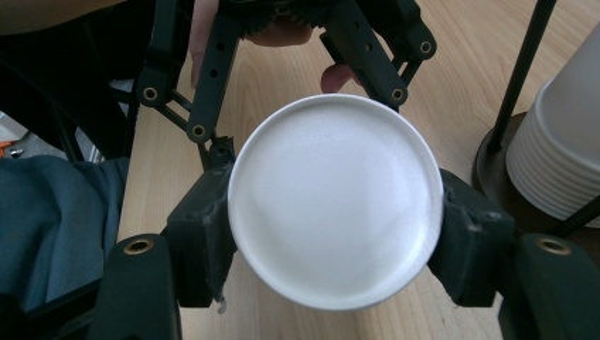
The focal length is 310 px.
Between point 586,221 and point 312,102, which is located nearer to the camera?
point 312,102

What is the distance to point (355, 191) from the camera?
82 millimetres

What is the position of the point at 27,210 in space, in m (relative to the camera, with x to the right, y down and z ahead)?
(-0.223, 0.033, 0.250)

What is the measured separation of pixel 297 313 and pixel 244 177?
5.46 inches

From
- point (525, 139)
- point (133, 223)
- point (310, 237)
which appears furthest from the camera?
point (133, 223)

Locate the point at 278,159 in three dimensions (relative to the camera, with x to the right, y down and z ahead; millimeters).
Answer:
(-6, -3, 83)

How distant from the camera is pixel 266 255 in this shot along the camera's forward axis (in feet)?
0.27

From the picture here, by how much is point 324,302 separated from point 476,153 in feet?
0.61

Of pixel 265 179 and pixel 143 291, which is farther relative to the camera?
pixel 265 179

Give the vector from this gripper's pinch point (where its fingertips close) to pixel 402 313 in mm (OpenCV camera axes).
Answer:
(51, 77, 65)

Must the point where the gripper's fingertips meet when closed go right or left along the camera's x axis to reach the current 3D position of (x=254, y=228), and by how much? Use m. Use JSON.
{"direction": "left", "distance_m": 0.021}

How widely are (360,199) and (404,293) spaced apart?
129mm

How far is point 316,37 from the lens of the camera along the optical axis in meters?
0.34

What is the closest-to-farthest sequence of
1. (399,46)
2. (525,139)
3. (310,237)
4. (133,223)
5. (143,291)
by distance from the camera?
(143,291), (310,237), (399,46), (525,139), (133,223)

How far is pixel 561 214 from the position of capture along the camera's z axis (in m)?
0.17

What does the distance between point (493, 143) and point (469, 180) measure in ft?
0.09

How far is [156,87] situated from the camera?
11.8cm

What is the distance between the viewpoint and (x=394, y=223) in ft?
0.27

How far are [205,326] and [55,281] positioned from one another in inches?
4.02

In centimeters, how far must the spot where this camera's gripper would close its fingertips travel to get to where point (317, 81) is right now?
20.8

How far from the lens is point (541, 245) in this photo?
64mm

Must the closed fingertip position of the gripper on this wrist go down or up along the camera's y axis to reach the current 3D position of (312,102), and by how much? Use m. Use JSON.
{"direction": "up", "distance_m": 0.024}

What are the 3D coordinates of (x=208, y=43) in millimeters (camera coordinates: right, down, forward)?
(-35, -48, 117)

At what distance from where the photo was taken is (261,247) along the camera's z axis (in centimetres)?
8.1

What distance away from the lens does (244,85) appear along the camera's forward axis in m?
0.32

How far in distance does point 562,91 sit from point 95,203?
1.088 ft

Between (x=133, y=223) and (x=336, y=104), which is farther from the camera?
(x=133, y=223)
